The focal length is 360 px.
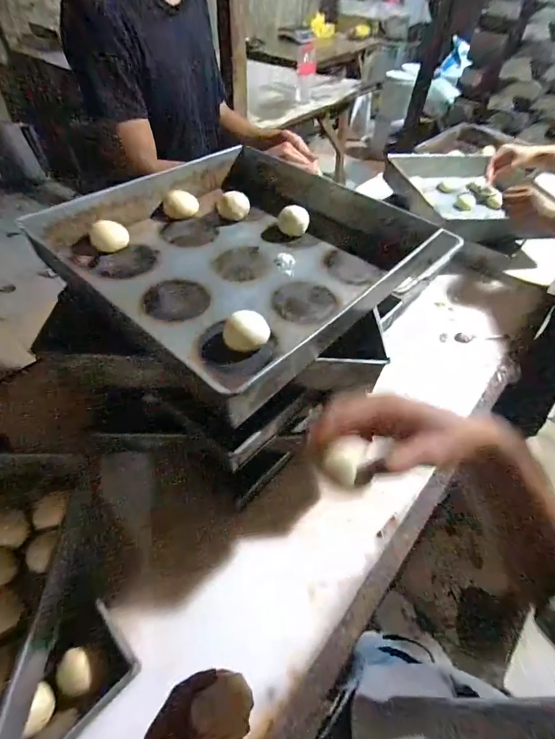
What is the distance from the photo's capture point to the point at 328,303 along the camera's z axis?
0.466 metres

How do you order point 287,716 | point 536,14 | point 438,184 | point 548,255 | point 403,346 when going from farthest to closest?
1. point 536,14
2. point 438,184
3. point 548,255
4. point 403,346
5. point 287,716

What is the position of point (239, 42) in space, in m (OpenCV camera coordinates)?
(-0.152, -1.300, 1.415)

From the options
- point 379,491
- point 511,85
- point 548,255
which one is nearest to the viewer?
point 379,491

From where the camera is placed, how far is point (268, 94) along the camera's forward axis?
7.773 ft

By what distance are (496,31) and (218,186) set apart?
6.061ft

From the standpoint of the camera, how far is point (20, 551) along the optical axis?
441mm

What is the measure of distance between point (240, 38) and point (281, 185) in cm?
121.9

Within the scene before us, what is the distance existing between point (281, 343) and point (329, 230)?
0.281 metres

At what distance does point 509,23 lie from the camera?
1.535 metres

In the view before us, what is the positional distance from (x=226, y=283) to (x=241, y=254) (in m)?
0.071

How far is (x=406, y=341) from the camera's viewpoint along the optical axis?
828 millimetres

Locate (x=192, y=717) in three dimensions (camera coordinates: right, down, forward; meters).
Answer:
(-0.070, 0.287, 0.293)

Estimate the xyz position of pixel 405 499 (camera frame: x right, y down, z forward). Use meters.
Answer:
(0.203, 0.208, 0.566)

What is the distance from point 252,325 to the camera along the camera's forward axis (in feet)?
1.338

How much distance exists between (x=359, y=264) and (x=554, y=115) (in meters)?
2.136

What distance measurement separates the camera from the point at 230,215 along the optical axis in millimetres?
576

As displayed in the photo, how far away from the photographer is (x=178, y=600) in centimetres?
50.9

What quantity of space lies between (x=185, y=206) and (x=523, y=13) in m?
1.910

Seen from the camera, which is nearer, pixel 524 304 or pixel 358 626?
pixel 358 626

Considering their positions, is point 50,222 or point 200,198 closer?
point 50,222

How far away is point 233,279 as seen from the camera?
0.493 metres

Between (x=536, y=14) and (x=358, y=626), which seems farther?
(x=536, y=14)
